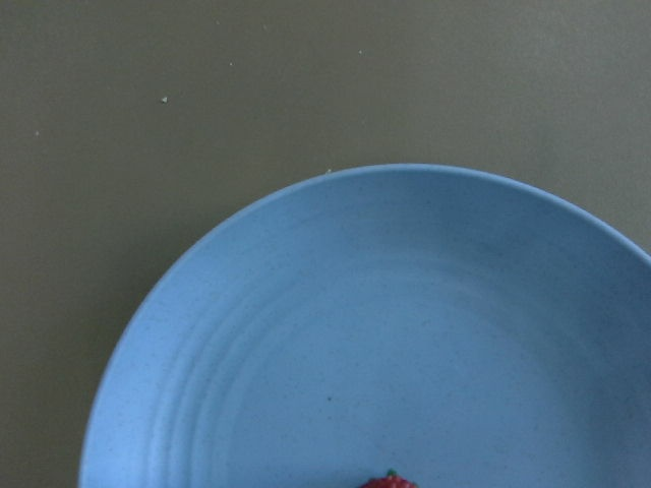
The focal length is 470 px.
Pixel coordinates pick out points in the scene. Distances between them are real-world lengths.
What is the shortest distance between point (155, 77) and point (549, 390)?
218 mm

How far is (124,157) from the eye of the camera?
0.719 ft

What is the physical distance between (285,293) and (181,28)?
14.1cm

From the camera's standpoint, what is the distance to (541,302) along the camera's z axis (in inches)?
6.87

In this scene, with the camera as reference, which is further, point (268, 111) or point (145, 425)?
point (268, 111)

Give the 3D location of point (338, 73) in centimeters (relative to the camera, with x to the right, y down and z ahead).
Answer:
(0.5, -7.6, 21.2)

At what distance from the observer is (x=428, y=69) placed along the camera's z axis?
20.7 cm

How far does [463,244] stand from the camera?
17.9 centimetres

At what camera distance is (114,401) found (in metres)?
0.17

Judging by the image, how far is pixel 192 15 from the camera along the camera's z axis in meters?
0.23

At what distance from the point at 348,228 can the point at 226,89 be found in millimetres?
93

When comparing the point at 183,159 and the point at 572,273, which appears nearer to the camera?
the point at 572,273

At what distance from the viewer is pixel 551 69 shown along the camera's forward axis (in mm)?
200

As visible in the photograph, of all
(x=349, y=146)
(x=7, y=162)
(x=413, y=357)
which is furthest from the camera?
(x=7, y=162)

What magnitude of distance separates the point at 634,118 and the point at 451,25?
86mm

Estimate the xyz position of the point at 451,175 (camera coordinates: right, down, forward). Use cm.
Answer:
(4.4, -2.4, 16.6)

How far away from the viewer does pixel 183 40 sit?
22.6 centimetres

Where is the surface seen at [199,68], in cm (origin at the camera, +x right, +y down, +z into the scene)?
(-6.0, -8.2, 22.2)

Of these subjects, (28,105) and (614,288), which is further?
(28,105)

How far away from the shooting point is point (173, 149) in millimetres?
217

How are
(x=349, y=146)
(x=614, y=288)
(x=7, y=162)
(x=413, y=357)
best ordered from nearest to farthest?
(x=614, y=288) → (x=413, y=357) → (x=349, y=146) → (x=7, y=162)

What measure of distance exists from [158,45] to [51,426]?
180 millimetres

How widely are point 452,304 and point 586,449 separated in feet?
0.23
